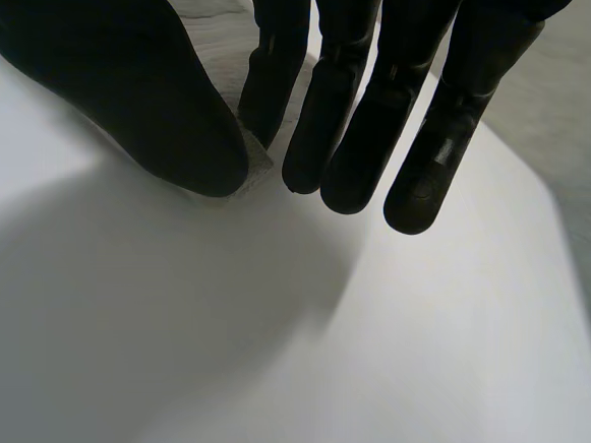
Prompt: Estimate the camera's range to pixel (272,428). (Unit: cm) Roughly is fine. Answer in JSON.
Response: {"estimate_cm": 12}

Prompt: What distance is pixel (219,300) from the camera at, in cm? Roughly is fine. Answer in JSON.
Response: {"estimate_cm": 13}

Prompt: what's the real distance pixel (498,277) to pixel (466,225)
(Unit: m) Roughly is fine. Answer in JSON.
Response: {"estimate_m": 0.04}

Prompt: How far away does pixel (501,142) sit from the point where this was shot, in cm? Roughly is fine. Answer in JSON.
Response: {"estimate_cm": 59}

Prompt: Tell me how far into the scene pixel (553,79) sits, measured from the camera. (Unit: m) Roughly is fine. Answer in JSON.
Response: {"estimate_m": 0.54}

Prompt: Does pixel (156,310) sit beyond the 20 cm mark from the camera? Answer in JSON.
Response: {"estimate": false}

